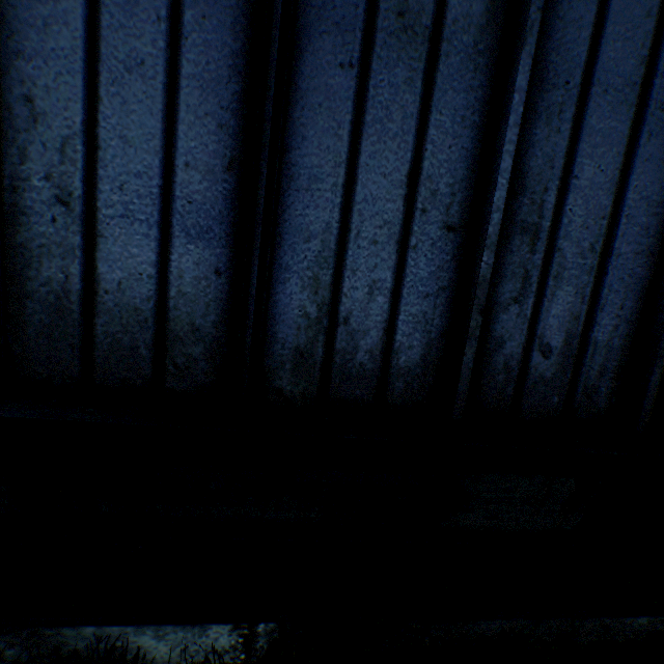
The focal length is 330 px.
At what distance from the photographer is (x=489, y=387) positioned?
7.70 feet

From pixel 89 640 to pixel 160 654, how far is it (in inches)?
19.2

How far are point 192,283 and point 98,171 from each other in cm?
77

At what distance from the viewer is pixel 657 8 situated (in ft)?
6.74

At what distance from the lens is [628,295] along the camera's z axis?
236cm

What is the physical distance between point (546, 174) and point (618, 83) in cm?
71

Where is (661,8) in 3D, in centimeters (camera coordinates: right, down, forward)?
(204, -200, 206)

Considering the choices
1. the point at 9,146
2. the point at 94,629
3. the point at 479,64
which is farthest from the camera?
the point at 94,629

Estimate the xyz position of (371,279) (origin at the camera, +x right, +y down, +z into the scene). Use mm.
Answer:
(255, -334, 2119)

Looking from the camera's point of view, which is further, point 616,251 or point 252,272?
point 616,251

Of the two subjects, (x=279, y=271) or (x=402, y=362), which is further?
(x=402, y=362)

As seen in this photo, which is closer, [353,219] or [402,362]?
[353,219]

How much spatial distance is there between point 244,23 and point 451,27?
1.18 m

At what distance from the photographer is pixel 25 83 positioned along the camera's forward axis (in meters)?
1.73

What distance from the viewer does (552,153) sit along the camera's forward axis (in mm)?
2125

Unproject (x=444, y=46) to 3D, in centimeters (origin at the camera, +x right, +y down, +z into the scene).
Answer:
(66, -167, 194)

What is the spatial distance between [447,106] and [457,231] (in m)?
0.74

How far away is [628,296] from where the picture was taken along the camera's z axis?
7.74 ft

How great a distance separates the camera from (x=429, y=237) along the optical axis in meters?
2.12

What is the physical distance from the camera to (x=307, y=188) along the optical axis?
1.98 metres

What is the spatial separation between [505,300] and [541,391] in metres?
0.74

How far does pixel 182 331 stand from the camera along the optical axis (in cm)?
203

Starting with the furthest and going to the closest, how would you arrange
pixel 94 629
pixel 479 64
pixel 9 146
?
pixel 94 629
pixel 479 64
pixel 9 146
